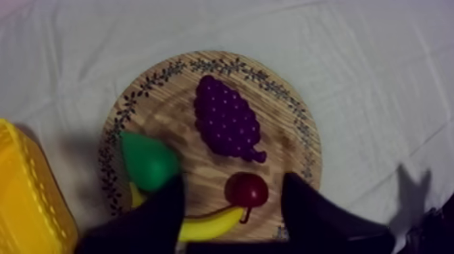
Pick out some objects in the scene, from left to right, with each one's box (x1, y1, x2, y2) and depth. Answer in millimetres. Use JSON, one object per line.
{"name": "yellow plastic basket", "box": [0, 119, 78, 254], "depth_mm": 312}
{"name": "round wooden plate", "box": [99, 51, 322, 240], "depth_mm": 359}
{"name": "green plastic toy", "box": [120, 132, 180, 192], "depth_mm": 297}
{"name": "yellow banana toy", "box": [130, 182, 244, 242], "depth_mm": 321}
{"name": "purple grape toy", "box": [194, 76, 266, 163], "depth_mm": 326}
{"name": "red cherry toy", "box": [224, 172, 268, 224], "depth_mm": 328}

